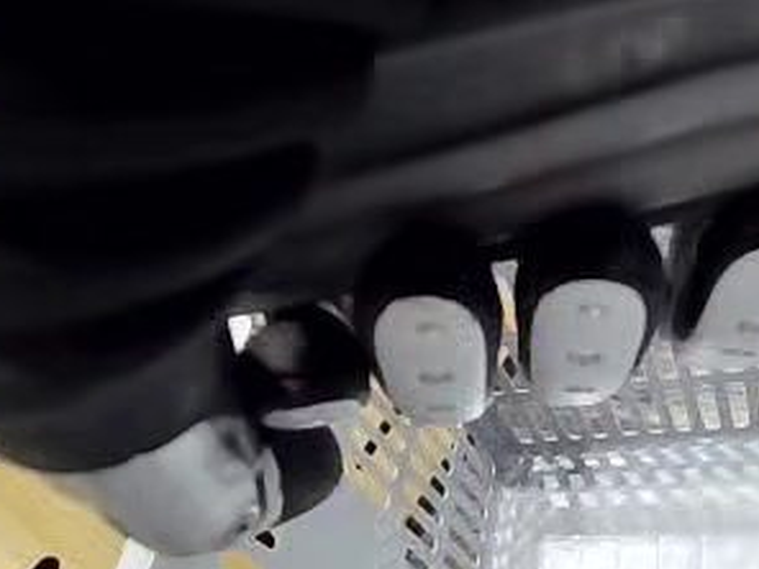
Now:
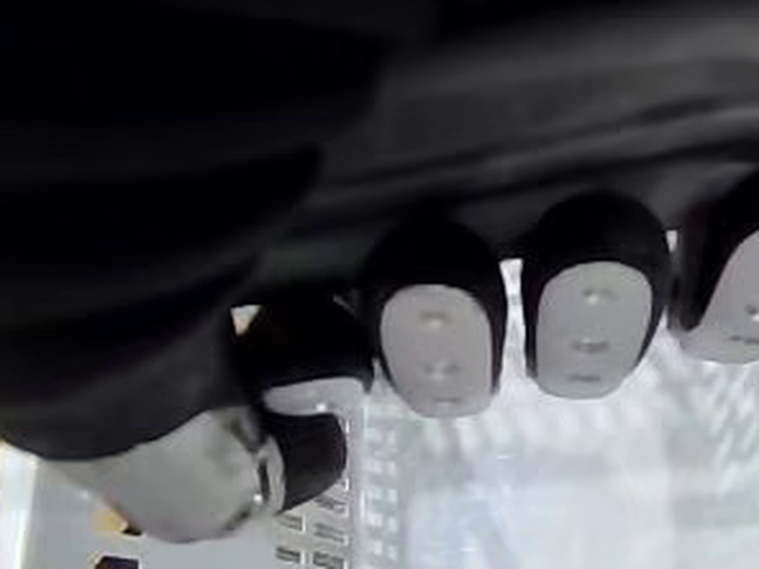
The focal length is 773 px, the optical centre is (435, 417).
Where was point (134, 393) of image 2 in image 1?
on the gripper
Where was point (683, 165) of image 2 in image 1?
on the gripper
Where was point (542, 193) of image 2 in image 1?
on the gripper
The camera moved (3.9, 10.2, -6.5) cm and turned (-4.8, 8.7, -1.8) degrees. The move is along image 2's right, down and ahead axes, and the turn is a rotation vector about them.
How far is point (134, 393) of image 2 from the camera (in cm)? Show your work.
Same point in image 1: it moves with the camera, so can't triangulate
Depth ≈ 7.3 cm
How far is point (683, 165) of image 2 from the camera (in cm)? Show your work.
Same point in image 1: it moves with the camera, so can't triangulate
Depth ≈ 7.9 cm
